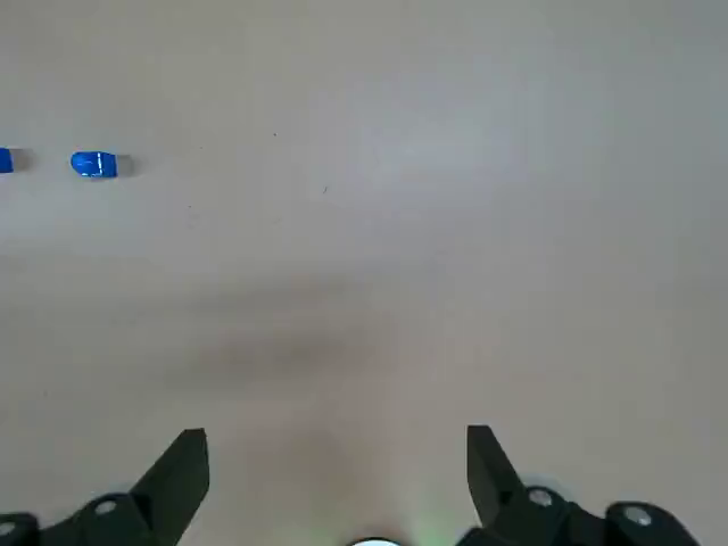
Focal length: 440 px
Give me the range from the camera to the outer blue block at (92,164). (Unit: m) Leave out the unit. 0.561
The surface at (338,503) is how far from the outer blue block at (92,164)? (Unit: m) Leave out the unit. 0.601
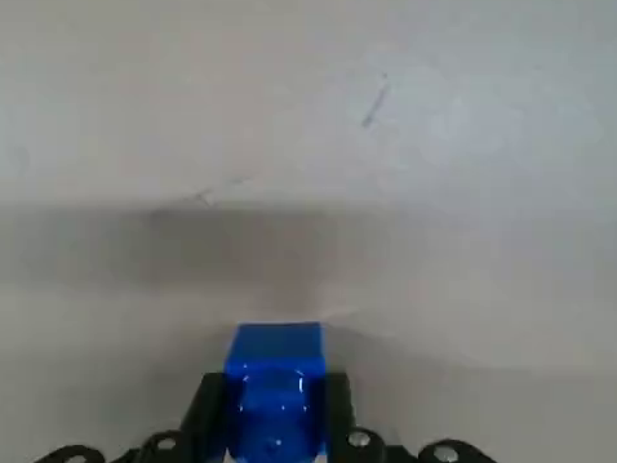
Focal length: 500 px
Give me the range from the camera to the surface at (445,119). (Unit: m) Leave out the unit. 0.179
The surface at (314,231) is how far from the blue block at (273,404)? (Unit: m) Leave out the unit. 0.070
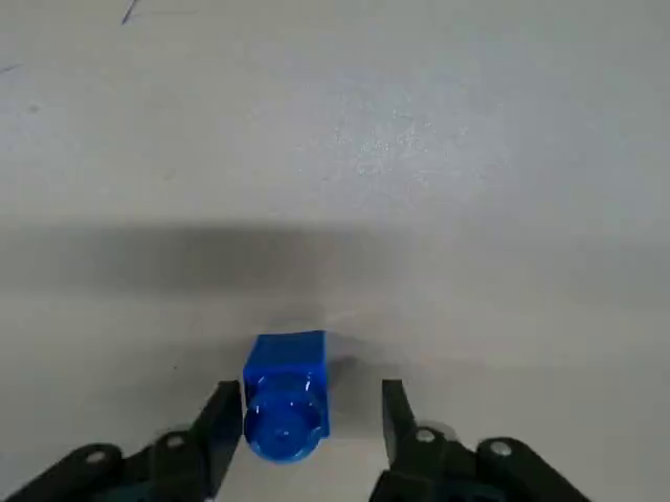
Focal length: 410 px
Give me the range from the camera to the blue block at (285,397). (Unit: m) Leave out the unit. 0.132
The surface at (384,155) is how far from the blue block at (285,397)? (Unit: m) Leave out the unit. 0.105
